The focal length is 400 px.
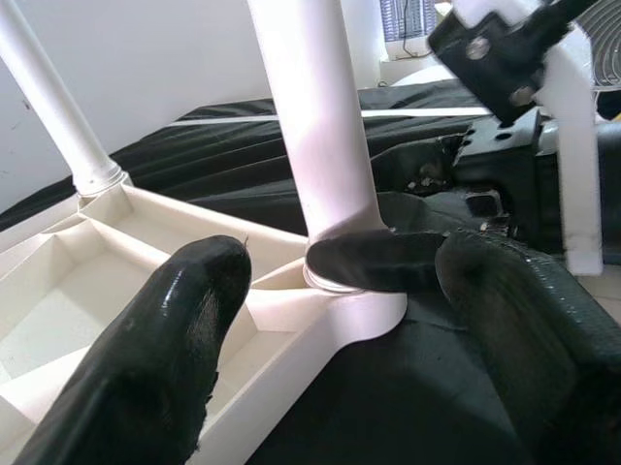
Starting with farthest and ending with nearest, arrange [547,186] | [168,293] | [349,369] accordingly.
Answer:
[349,369] → [547,186] → [168,293]

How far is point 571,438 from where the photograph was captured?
0.061 metres

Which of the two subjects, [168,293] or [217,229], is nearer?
[168,293]

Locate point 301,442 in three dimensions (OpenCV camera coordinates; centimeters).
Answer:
(-0.7, 9.2, 17.5)

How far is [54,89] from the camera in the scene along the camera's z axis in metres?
0.334

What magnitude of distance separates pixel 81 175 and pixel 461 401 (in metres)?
0.378

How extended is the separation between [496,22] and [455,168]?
61 mm

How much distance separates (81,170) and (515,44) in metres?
0.384

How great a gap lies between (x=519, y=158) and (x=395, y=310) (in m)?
0.097

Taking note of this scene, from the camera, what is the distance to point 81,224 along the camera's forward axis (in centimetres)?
34.6

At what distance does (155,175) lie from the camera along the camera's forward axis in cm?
49.3

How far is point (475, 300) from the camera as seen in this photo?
8.3 centimetres

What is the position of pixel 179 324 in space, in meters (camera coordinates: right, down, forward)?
(-0.022, 0.015, 0.065)

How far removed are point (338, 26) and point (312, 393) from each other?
0.164m

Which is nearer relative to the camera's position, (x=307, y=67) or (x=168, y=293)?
(x=168, y=293)

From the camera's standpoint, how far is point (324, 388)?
195mm

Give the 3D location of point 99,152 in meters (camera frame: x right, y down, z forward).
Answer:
(-0.208, -0.078, 0.380)

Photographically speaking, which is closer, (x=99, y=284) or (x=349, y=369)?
(x=349, y=369)

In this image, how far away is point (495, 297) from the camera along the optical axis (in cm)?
7.6

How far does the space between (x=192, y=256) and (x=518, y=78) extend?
0.115 m

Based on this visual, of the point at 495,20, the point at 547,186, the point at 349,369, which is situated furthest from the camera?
the point at 349,369

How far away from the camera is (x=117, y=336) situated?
0.061 meters

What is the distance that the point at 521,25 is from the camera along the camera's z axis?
0.118m
